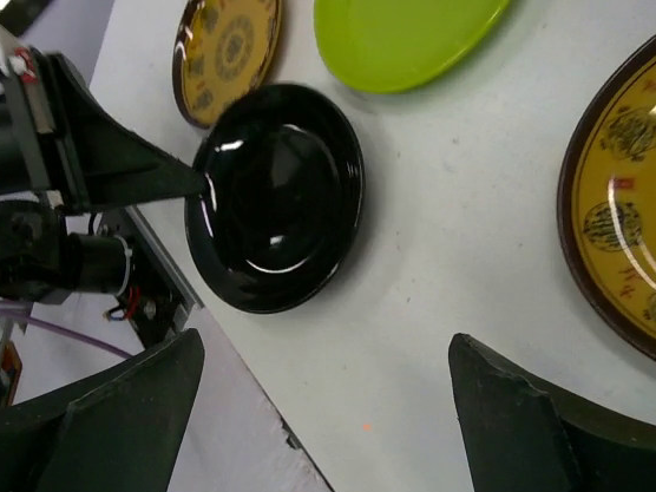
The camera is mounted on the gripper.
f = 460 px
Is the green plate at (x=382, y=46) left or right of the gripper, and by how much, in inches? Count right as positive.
1.1
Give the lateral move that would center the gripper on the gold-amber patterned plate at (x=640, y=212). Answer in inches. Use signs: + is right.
5.2
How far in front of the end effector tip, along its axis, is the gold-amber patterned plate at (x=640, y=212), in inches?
2.7
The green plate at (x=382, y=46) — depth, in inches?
11.3
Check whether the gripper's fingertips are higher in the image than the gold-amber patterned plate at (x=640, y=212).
no
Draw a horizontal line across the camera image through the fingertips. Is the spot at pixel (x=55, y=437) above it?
no
